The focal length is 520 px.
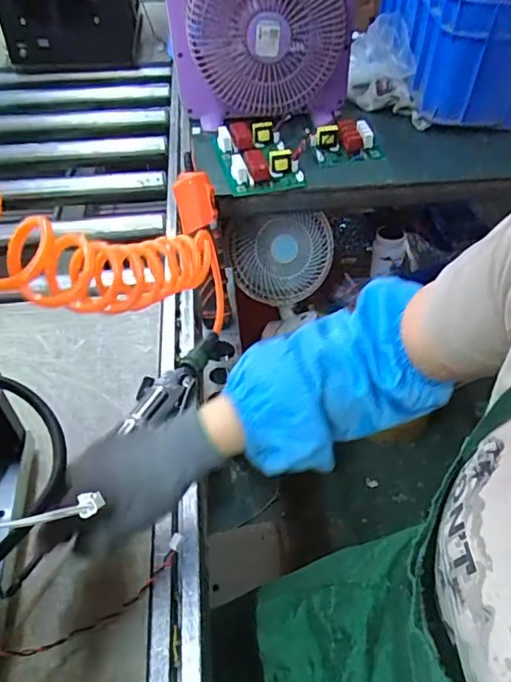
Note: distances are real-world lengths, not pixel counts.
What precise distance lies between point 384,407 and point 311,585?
0.824 feet

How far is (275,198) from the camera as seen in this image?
869 mm

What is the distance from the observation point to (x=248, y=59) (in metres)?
0.925

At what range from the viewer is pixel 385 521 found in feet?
4.118

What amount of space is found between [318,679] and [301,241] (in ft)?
2.410

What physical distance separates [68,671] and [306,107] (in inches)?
36.70

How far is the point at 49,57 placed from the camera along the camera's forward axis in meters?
1.266

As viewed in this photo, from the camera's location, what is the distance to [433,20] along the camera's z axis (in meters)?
0.975

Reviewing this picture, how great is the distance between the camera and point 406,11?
1.135m

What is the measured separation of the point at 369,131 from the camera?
0.943m

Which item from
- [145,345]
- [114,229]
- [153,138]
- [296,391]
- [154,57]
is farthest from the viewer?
[154,57]

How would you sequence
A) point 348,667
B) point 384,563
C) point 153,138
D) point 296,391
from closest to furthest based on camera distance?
1. point 296,391
2. point 348,667
3. point 384,563
4. point 153,138

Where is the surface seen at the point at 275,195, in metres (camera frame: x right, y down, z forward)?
(0.034, -0.229, 0.866)

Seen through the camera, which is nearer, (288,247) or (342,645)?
(342,645)

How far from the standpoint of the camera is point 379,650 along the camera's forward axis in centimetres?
43.8

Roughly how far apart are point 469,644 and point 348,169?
791mm

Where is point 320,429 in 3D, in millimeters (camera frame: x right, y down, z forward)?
(51, 69, 398)

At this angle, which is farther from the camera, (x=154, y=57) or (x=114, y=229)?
(x=154, y=57)

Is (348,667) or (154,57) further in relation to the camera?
(154,57)

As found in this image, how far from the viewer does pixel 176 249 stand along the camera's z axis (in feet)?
1.903

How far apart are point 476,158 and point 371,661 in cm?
88.0

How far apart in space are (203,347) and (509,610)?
1.410 feet

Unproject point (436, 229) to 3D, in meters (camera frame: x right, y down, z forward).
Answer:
(0.468, -0.285, 1.362)
